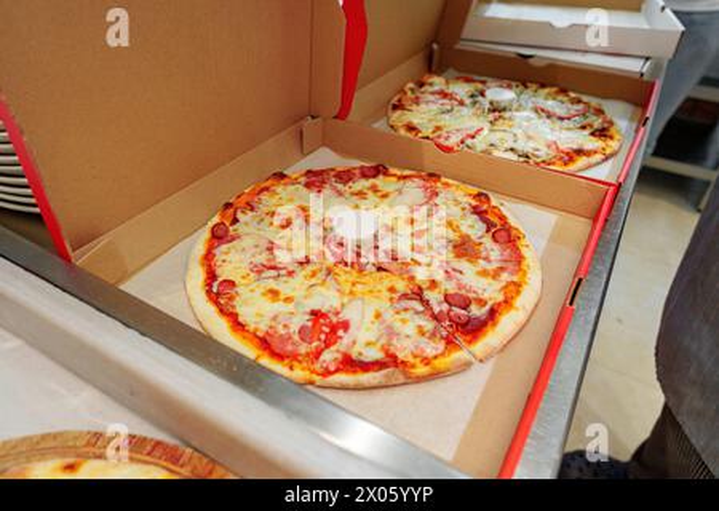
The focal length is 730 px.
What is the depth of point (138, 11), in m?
0.582
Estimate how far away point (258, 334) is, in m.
0.607
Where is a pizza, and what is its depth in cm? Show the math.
Position in the image: (361, 277)
Endpoints: (189, 273), (540, 277)
Size in pixels = √((540 − 189)² + (277 − 273)²) = 351 px
Real size ≈ 32.0 cm
Depth = focal length × real size / size in pixels = 730 × 32.0 / 351 = 66.6 cm
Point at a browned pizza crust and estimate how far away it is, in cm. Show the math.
Position in the image: (553, 163)
Endpoints: (387, 109), (620, 146)
Size in pixels = √((620 − 387)² + (146 − 109)²) = 236 px
Real size ≈ 30.0 cm
Depth = focal length × real size / size in pixels = 730 × 30.0 / 236 = 92.8 cm
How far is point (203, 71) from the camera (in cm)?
66.6
